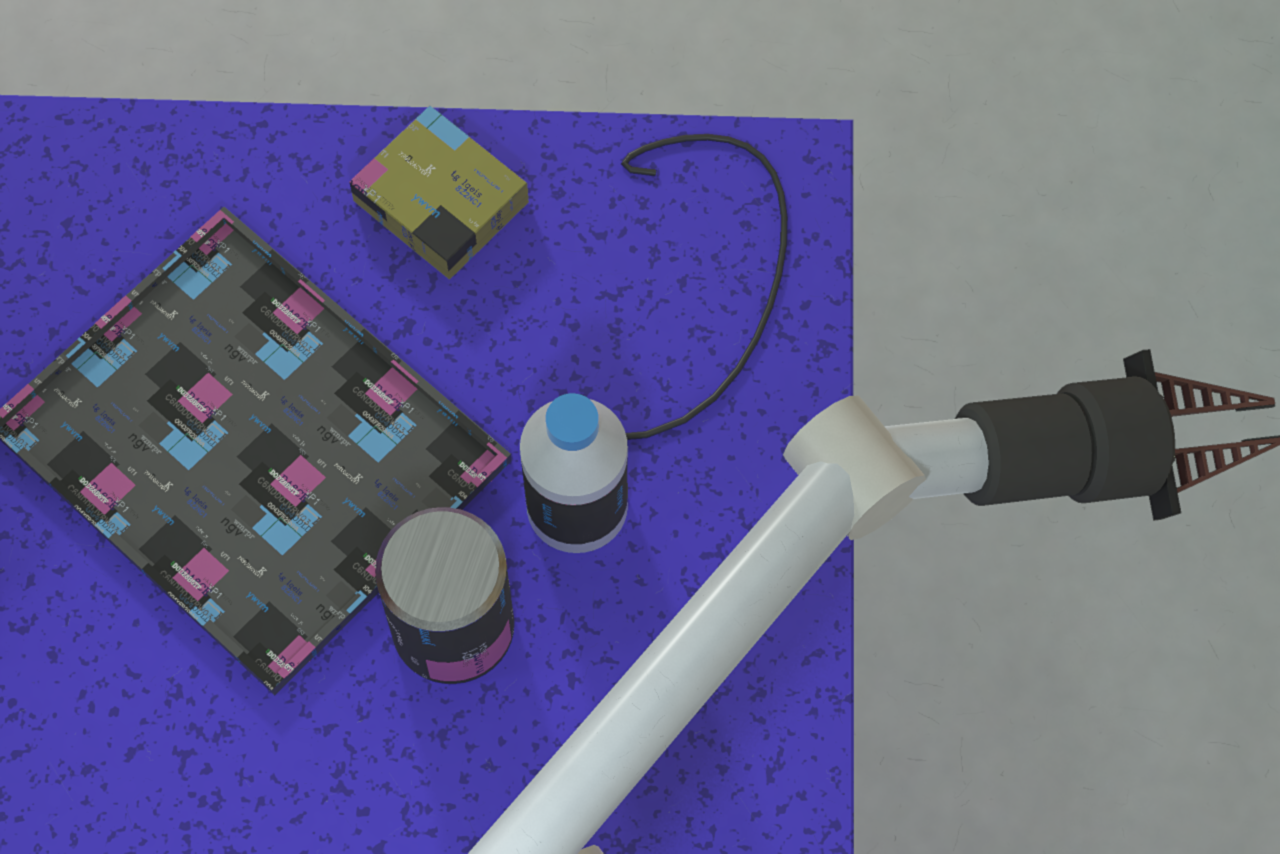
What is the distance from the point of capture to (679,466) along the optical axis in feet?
5.040

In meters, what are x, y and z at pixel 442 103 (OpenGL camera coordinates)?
(-0.210, 0.344, -2.635)

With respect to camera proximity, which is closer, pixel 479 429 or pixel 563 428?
pixel 563 428

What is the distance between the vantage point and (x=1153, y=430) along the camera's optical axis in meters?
1.359

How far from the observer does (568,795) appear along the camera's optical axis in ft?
3.926

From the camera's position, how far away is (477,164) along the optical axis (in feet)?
5.206

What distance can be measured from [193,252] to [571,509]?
0.327m

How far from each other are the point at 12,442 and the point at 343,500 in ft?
0.682

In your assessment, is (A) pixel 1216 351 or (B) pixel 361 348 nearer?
(B) pixel 361 348

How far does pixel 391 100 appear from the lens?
8.649 ft

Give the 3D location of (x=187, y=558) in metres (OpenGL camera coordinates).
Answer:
(-0.275, -0.080, -1.509)

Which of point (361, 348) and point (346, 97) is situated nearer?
point (361, 348)

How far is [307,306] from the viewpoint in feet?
5.166

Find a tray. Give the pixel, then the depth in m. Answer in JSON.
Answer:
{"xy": [246, 445], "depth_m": 1.538}

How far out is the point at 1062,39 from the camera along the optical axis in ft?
8.750

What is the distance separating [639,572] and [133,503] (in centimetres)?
31.4

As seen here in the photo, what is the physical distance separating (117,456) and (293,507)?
11.6cm

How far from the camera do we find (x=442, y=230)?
1.568 meters
